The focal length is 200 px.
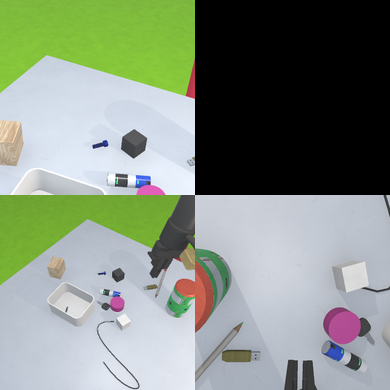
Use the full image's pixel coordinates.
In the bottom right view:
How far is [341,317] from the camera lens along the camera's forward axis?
26.7 centimetres

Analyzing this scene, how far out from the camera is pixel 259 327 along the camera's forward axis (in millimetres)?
272

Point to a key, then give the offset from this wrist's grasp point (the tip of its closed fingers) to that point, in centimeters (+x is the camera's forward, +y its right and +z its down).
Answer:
(365, 330), offset (16.8, 10.5, 0.4)

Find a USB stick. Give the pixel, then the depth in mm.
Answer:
(240, 355), 266 mm

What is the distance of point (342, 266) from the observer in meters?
0.252

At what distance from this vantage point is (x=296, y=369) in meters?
0.119

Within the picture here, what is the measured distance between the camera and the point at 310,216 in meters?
0.257

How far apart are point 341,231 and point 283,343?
17.2cm

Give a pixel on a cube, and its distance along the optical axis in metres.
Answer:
(350, 276), 0.248 metres

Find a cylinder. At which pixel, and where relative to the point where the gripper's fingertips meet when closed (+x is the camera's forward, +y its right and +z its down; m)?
(341,325), offset (0.138, 0.061, -0.008)

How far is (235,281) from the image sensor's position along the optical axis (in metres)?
0.255

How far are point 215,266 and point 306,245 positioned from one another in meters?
0.130

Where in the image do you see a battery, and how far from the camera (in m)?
(344,357), 0.280 m

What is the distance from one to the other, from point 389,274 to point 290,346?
179mm

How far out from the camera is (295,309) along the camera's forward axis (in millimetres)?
276

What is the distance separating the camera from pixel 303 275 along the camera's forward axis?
27.0cm

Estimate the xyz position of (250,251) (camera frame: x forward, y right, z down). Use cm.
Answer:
(25.2, -5.2, -5.1)

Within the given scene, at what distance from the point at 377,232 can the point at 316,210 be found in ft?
0.305

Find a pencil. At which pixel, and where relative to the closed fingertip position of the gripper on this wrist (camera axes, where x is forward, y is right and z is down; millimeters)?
(211,358), offset (128, -108, 31)

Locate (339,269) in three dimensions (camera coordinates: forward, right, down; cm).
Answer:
(25.0, 5.9, -2.9)
